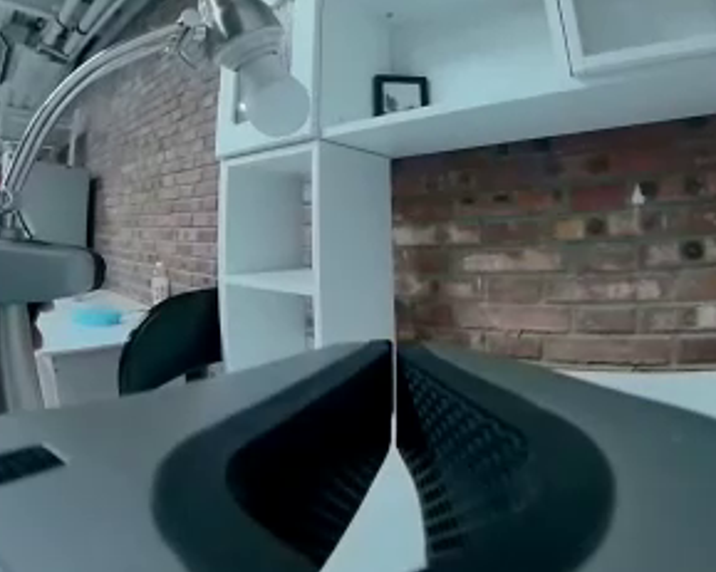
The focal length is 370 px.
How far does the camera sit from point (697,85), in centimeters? Roughly 30.4 centimeters.
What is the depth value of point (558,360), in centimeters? Roughly 69.6 centimeters.
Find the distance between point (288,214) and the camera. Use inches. Roughly 35.2 inches.
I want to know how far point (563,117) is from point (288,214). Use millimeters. Roughly 647 millimeters.
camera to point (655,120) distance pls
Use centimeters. Roughly 45.7 centimeters.
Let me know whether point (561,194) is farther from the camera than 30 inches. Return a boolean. False
